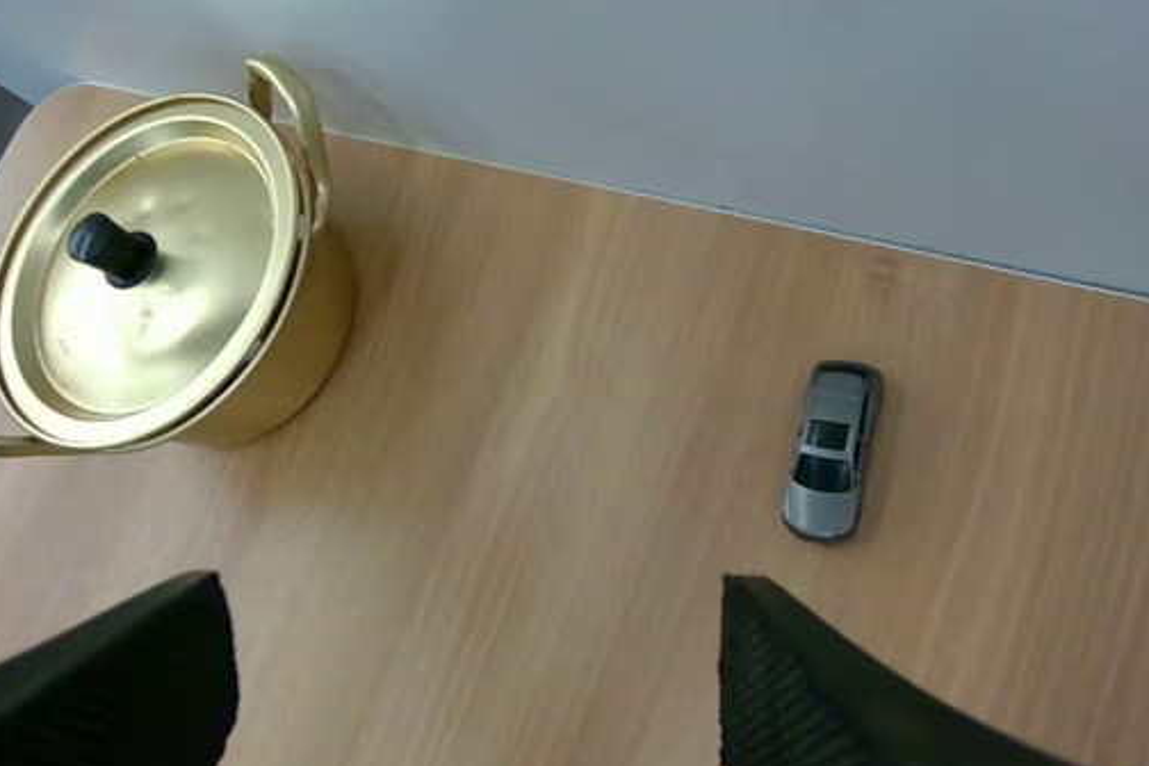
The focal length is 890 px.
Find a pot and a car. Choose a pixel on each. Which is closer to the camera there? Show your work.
Pot: at (172, 290), depth ~ 37.3 cm
Car: at (821, 502), depth ~ 31.0 cm
Compare the depths: 31.0 < 37.3
Closer: car
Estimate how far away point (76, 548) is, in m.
0.45
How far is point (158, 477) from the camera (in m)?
0.44
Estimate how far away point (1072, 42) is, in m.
0.20
